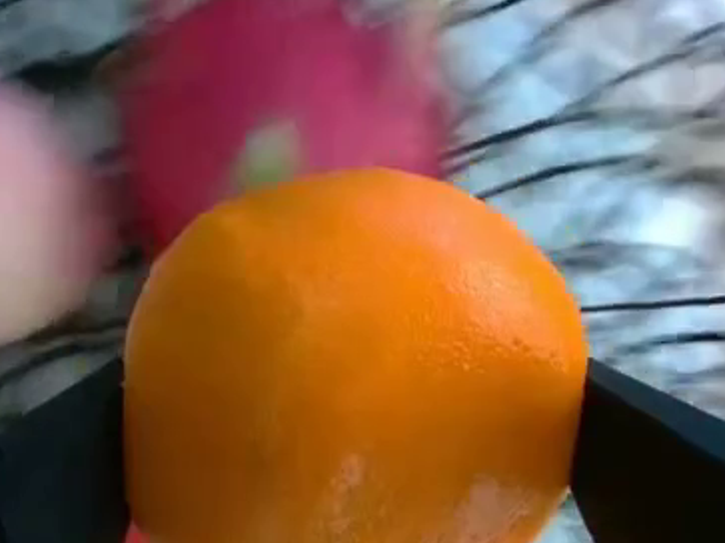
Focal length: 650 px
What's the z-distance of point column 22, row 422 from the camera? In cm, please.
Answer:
7.5 centimetres
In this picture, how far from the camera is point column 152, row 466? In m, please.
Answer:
0.082 metres
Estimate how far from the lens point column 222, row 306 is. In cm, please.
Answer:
8.2 centimetres
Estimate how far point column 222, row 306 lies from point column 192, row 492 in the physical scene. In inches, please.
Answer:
0.9 inches
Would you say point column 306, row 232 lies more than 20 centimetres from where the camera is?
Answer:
No
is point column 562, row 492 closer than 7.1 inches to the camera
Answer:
Yes
